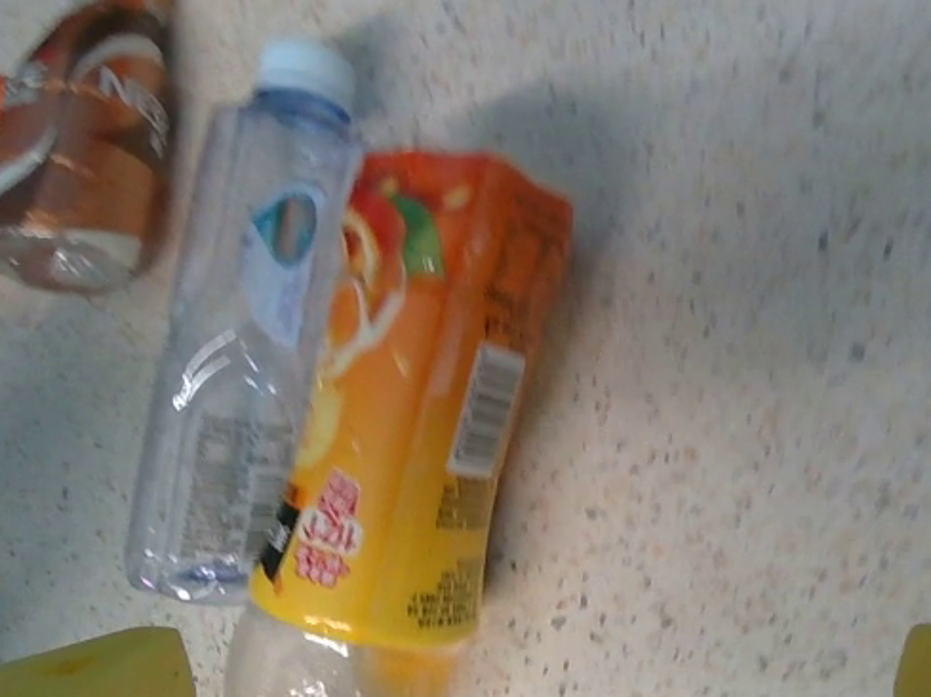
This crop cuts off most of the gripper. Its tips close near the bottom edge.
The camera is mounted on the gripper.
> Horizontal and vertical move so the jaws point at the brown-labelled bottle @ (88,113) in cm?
Left: 17.0 centimetres / up: 4.2 centimetres.
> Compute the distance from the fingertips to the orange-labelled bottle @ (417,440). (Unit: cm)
Around 9.6 centimetres.
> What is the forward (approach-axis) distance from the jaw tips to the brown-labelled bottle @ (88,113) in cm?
Around 22.8 centimetres.
